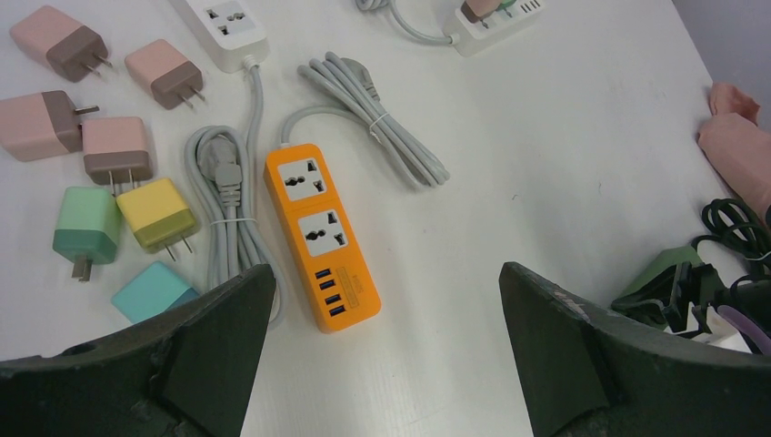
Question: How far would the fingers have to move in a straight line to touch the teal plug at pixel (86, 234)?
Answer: Approx. 8.9 inches.

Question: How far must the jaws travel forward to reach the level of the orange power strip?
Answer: Approx. 3.7 inches.

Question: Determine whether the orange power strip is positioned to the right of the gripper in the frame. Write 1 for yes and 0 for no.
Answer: 0

